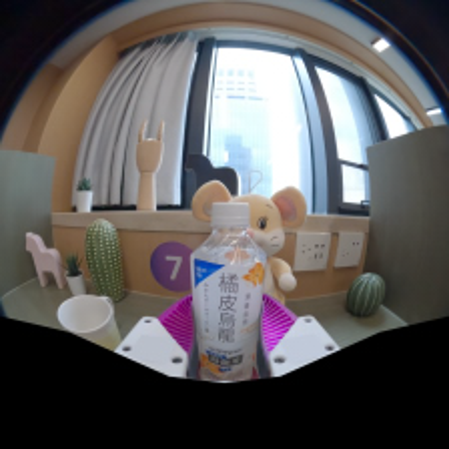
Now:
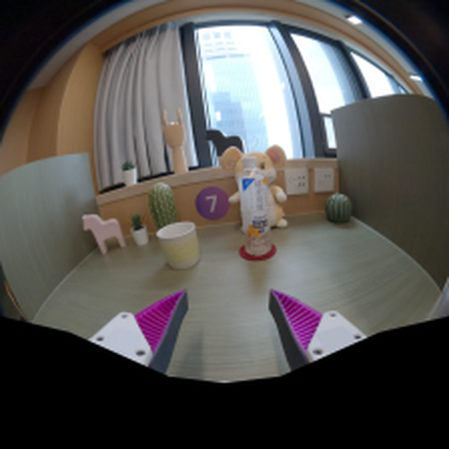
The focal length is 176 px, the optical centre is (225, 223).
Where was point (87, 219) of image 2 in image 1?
[29, 239]
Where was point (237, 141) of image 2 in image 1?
[230, 175]
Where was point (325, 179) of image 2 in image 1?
[352, 248]
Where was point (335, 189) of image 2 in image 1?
[361, 263]
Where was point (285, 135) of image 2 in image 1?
[295, 183]
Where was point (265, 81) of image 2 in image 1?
[281, 115]
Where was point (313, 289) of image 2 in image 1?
out of view
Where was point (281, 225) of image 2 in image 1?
hidden
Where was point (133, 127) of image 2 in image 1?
[116, 141]
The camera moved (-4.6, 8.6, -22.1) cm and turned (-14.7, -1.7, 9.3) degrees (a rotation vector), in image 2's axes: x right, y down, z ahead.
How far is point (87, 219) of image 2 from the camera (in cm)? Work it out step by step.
In image 1: (29, 239)
Lens distortion: too large to triangulate
Depth by eye ≈ 46.0 cm
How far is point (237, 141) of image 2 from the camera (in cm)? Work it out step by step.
In image 1: (230, 175)
Lens distortion: too large to triangulate
Depth by eye ≈ 57.4 cm
